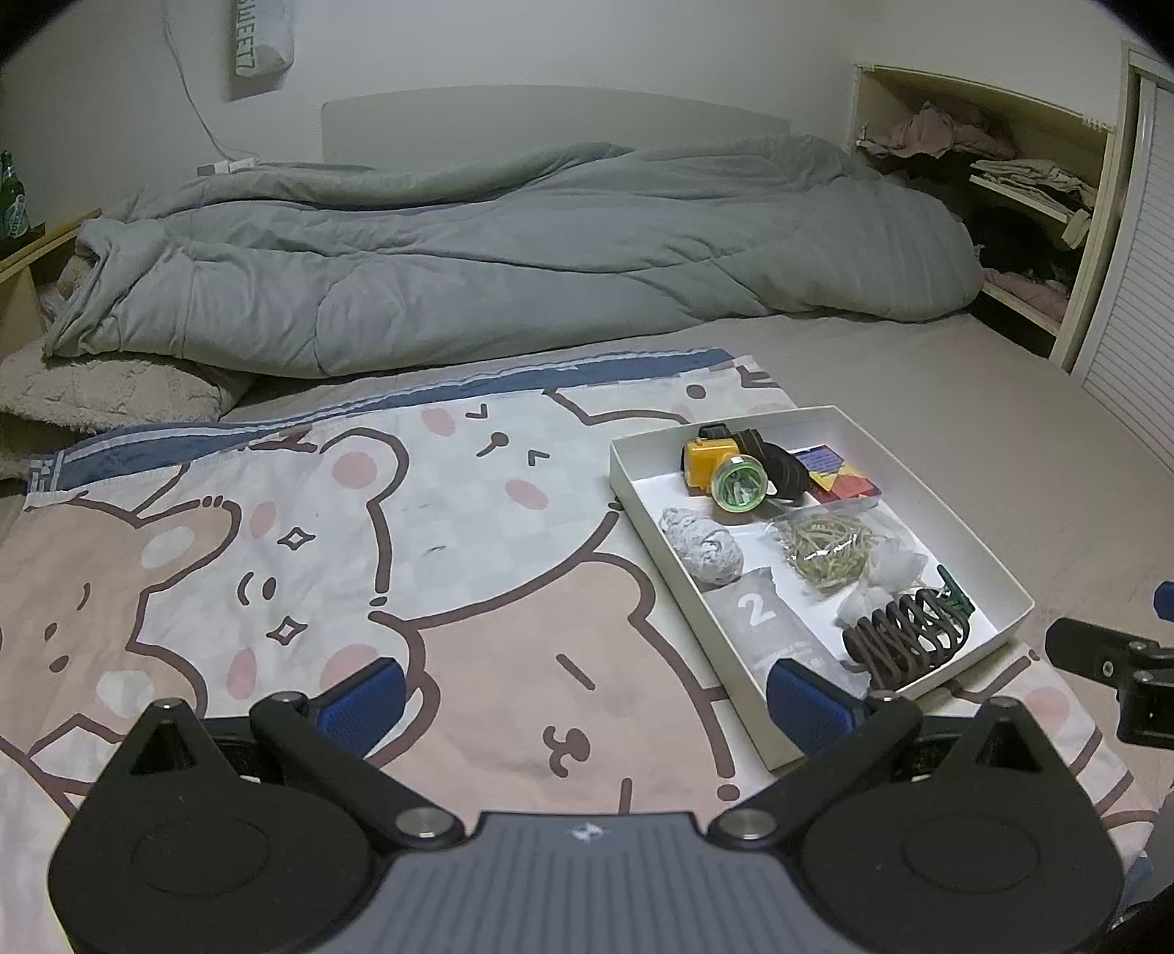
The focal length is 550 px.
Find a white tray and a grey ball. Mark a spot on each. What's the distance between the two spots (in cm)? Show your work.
White tray: at (991, 558), depth: about 38.0 cm
Grey ball: at (701, 544), depth: about 41.0 cm
Offset across the image: about 26.4 cm
Depth offset = 41.0 - 38.0 = 3.0 cm
Distance = sqrt(offset across the image^2 + depth offset^2) = sqrt(26.4^2 + 3.0^2) = 26.6 cm
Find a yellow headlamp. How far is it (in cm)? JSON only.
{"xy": [723, 474], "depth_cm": 44.9}
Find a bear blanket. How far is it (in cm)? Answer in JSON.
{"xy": [294, 558], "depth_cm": 43.1}
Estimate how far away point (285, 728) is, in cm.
8.0
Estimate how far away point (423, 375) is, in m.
0.690
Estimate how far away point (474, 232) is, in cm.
71.8
